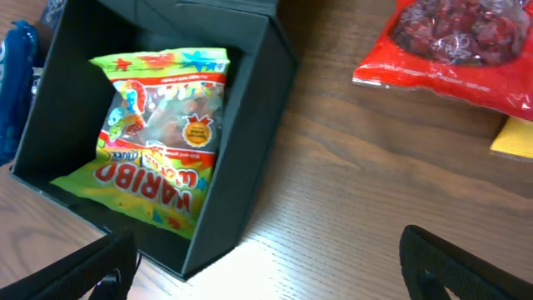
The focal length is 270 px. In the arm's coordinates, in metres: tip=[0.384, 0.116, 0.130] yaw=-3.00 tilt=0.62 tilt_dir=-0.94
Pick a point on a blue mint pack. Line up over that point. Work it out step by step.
Blue mint pack: at (19, 47)
Going straight down, the gripper lands at: (318, 207)
Gap right in the picture ≈ -0.349 m
Gap up in the picture ≈ 0.181 m
Picture right, in the arm's axes = (cos(yaw), sin(yaw)) = (cos(-3.00), sin(-3.00)) = (-0.990, -0.141)
Picture up, in the arm's axes = (-sin(yaw), cos(yaw)) = (0.141, -0.990)
Move = gap right · picture right + gap up · picture up = -0.349 · (-0.990, -0.141) + 0.181 · (0.141, -0.990) = (0.371, -0.130) m
Target = tip + move = (0.384, 0.116) + (0.371, -0.130) = (0.755, -0.014) m
Distance to move = √(0.371² + (-0.130)²) = 0.393 m
Lined up before the move (within 0.02 m)? 0.393 ≥ 0.02, so no
